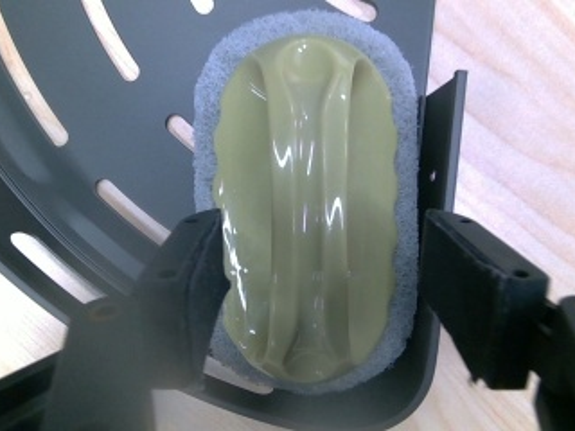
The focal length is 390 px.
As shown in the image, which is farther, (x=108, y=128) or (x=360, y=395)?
(x=108, y=128)

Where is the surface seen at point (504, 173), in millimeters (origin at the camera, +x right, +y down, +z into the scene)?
(89, -17, 160)

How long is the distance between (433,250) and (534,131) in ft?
0.34

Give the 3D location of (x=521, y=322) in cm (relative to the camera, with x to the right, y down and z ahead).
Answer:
(4.2, 1.9, 6.9)

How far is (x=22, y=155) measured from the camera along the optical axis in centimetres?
16.2

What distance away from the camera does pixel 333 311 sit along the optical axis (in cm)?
10.9

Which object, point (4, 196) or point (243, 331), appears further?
point (4, 196)

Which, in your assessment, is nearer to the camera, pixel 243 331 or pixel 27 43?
pixel 243 331

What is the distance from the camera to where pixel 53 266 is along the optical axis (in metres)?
0.17

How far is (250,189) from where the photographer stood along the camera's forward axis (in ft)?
0.34

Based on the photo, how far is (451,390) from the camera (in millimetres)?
170

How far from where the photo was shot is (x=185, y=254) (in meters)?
0.08

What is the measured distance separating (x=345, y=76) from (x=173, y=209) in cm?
9.9

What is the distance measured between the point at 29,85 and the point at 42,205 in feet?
0.16

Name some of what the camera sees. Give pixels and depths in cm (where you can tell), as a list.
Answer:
- dark slotted tray [44, 81]: 16.0 cm
- olive scrubber [309, 207]

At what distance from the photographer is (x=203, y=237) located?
0.291 feet

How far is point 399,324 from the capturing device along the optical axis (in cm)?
14.0

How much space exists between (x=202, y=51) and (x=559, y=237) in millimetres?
167
